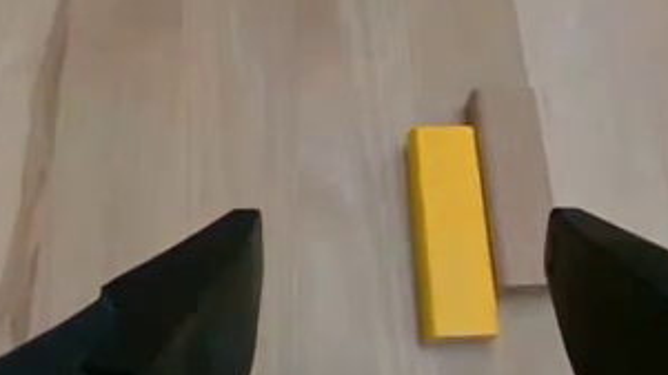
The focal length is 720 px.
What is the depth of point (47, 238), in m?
0.256
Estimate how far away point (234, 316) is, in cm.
8.6
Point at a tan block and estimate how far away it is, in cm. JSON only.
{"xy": [511, 180], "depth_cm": 25.7}
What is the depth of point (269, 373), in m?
0.240
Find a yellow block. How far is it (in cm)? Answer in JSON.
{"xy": [451, 231], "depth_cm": 24.8}
